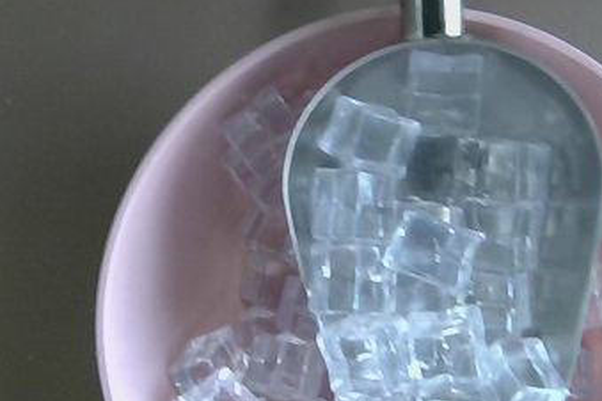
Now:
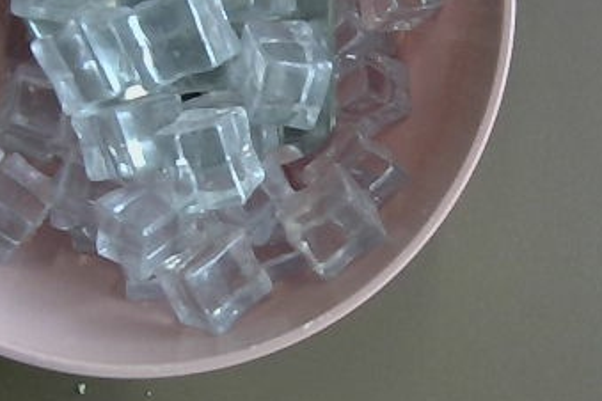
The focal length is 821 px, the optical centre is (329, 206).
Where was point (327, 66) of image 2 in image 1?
[564, 392]
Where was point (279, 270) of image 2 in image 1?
out of view
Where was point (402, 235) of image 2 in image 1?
out of view
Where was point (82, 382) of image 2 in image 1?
out of view
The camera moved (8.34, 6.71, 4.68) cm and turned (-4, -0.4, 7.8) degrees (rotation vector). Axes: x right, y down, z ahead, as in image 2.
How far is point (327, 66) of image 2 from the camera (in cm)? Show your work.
Match in image 1: (564, 392)
Lens distortion: small
With the camera's turn undone = (564, 392) rotated by (4, 0.4, -7.8) degrees = (586, 300)
Parallax in x = 586 − 327 = 259 px
Pixels from centre = 586 − 329 = 257 px
Depth = (focal length × move right − pixels from centre × move ahead) / parallax = (821 × 8.34 − 257 × 4.68) / 259 = (6847.14 − 1202.76) / 259 = 5644.38 / 259 = 21.8 cm
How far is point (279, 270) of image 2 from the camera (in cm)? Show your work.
Match in image 1: out of view, so can't triangulate
Depth by eye ≈ 24.4 cm
